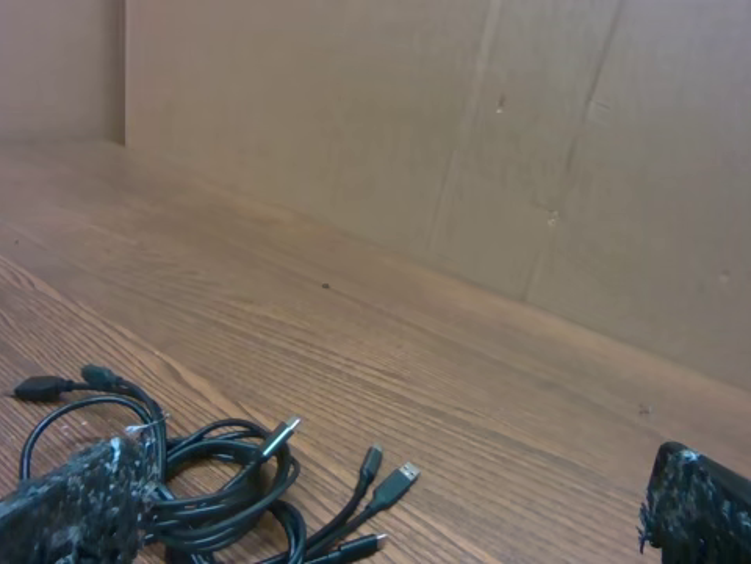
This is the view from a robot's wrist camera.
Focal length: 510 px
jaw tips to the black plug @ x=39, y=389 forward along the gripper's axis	21.2 cm
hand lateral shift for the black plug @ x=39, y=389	left: 25.5 cm
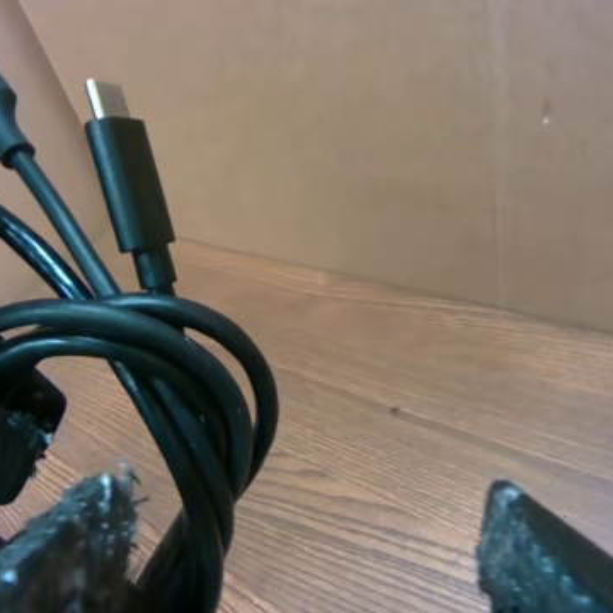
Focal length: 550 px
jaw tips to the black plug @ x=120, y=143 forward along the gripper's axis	2.2 cm
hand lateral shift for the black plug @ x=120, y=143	left: 3.2 cm
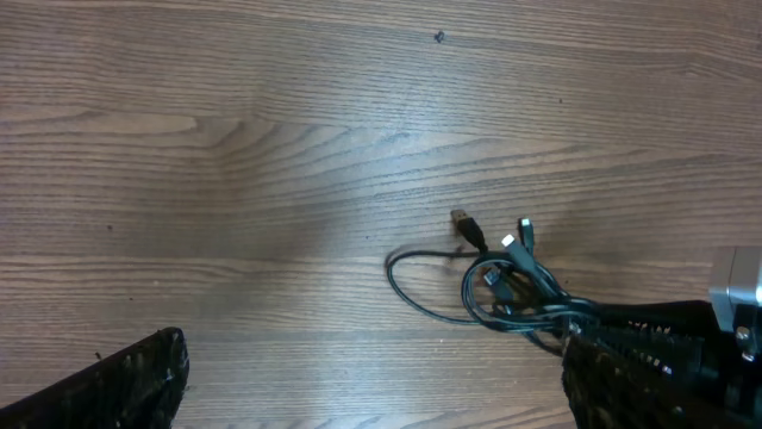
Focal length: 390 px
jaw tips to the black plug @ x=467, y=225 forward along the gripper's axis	26.5 cm
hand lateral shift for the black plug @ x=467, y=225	right: 8.3 cm
